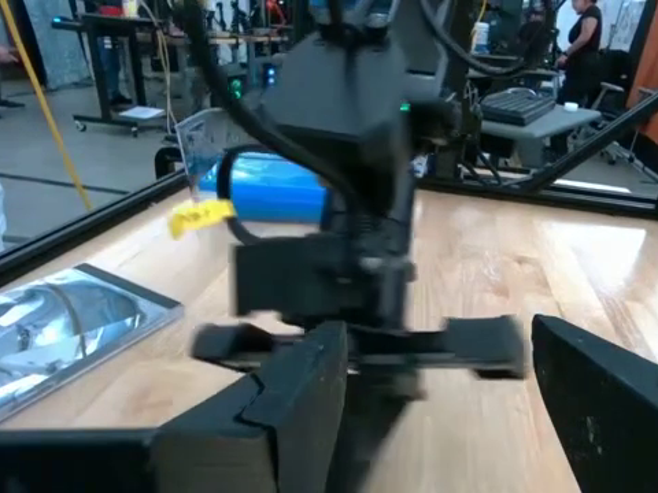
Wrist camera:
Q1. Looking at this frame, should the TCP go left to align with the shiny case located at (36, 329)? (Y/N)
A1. Y

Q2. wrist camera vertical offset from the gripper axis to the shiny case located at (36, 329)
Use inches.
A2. 4.2 inches down

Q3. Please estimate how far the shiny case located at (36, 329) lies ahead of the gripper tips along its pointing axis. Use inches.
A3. about 7.1 inches

